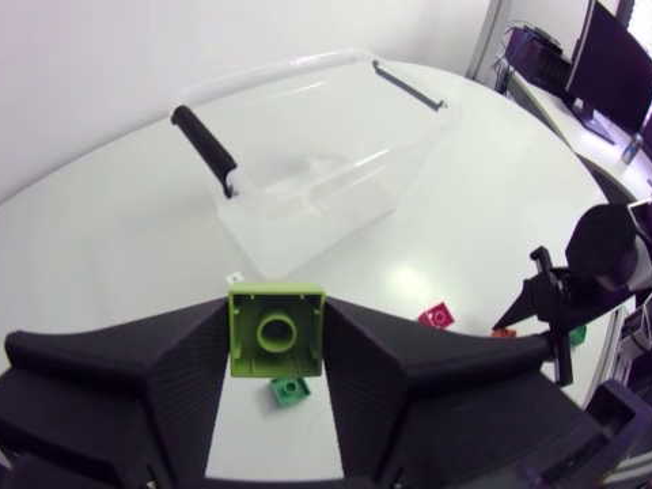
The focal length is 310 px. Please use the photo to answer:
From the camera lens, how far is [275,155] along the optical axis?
0.407 metres

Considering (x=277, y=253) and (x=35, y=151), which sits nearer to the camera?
(x=277, y=253)

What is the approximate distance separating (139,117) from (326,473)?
24.80 inches

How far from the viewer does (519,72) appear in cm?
106.9

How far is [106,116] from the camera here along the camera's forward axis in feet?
1.358

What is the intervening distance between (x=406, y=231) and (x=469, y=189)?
180 millimetres

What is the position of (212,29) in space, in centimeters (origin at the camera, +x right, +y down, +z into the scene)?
(-19.4, -39.7, 43.7)

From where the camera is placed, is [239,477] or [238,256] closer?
[239,477]

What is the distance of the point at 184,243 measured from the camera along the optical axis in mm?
362

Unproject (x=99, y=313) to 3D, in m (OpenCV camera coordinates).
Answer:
(-0.264, 0.089, 0.288)

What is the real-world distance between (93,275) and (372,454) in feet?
1.307

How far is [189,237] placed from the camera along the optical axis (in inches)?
14.49

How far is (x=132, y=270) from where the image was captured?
1.071 feet

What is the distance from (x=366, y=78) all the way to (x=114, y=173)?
0.423 metres

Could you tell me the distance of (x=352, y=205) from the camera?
31.5cm

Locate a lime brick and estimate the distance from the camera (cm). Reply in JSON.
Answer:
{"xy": [276, 326], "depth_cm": 10.2}

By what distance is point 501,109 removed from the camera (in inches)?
29.41

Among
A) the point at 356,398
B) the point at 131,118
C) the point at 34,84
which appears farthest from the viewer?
the point at 131,118
